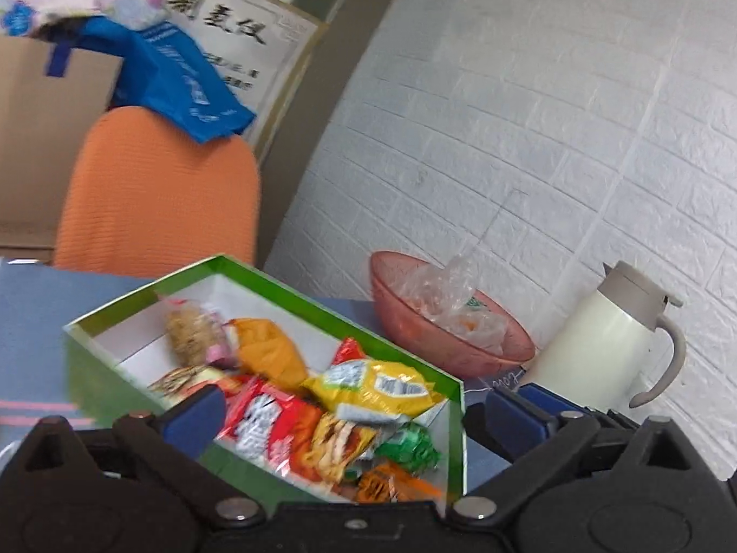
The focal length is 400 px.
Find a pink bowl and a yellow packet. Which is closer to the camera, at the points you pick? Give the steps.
Pink bowl: pixel (407, 329), depth: about 45.5 cm
Yellow packet: pixel (371, 384), depth: about 29.7 cm
Depths: 29.7 < 45.5
Answer: yellow packet
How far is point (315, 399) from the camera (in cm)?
29.0
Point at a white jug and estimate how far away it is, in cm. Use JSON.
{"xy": [591, 365], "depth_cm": 40.7}
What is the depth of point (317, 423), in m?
0.252
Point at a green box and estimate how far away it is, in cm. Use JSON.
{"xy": [118, 350], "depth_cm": 27.4}
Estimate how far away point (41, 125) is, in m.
0.479
